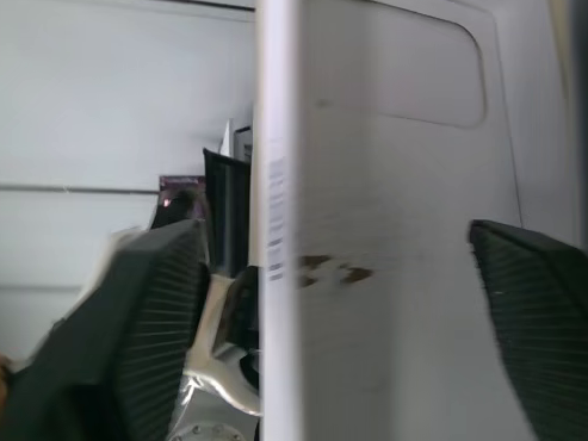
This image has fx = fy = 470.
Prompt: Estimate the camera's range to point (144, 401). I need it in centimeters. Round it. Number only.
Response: 7

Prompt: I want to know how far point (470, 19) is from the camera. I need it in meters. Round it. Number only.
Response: 0.15

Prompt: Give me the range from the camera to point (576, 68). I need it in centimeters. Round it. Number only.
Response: 12

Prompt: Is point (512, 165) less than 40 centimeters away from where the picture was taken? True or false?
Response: True.

